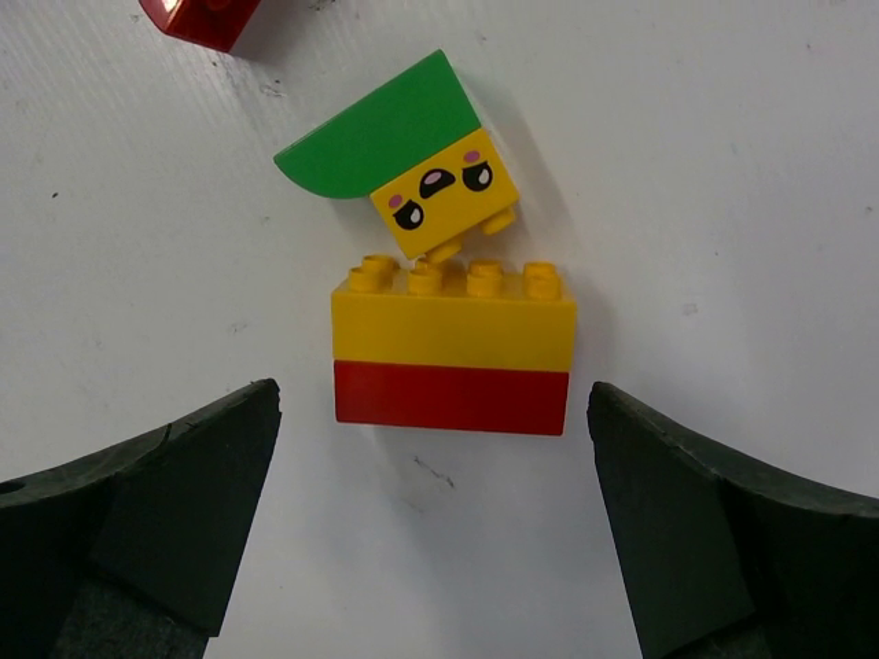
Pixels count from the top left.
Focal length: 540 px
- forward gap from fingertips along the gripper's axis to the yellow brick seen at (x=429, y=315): 1.1 cm
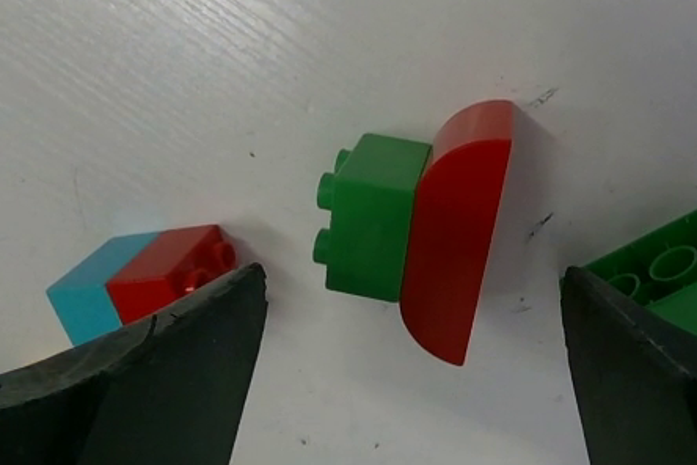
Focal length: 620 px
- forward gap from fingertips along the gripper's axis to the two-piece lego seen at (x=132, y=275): 0.9 cm
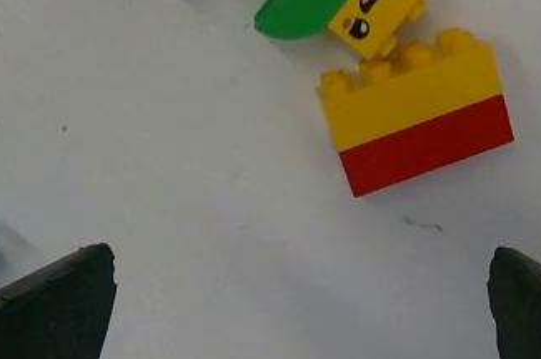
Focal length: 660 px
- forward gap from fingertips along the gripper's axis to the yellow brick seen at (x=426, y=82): 9.5 cm
